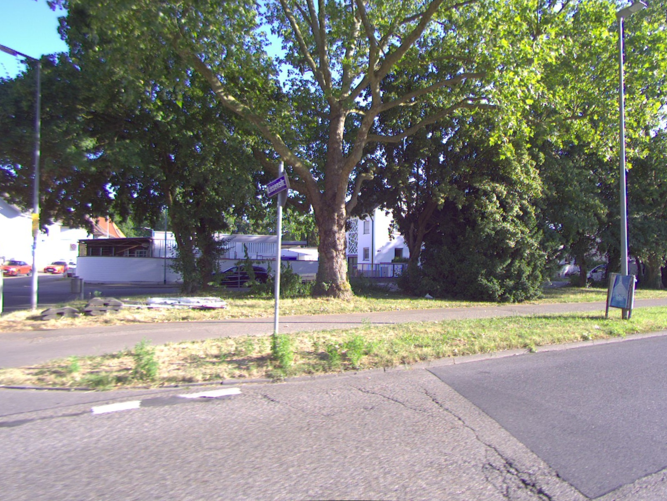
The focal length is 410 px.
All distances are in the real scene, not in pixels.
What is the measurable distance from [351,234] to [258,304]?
35875mm

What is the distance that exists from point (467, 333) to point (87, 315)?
889 centimetres

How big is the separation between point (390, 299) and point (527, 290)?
6242 millimetres

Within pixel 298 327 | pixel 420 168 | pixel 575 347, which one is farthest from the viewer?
pixel 420 168

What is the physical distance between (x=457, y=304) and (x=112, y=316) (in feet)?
35.9

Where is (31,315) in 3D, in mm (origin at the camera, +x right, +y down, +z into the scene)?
(-7355, 1513, 10310)

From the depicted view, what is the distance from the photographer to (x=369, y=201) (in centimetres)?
2062

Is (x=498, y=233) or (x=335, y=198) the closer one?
(x=335, y=198)

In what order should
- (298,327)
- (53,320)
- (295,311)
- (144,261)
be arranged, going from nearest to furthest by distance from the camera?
(298,327) → (53,320) → (295,311) → (144,261)

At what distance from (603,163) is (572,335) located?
67.4 ft

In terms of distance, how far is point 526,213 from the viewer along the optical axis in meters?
18.5

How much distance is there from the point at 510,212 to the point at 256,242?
79.5ft

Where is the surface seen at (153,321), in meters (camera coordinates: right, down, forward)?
(-4.29, 1.63, 9.96)

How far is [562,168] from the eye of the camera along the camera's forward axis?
2098 centimetres

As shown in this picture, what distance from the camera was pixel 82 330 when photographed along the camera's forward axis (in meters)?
8.87

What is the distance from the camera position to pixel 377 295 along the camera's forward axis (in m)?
16.5

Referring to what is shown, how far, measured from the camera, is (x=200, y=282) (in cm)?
1924

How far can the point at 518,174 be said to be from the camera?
16.6 metres

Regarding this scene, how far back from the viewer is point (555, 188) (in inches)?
854

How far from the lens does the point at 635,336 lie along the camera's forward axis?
29.1 ft

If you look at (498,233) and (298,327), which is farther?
(498,233)

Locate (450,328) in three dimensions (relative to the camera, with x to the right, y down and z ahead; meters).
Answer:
(2.35, 1.50, 8.16)
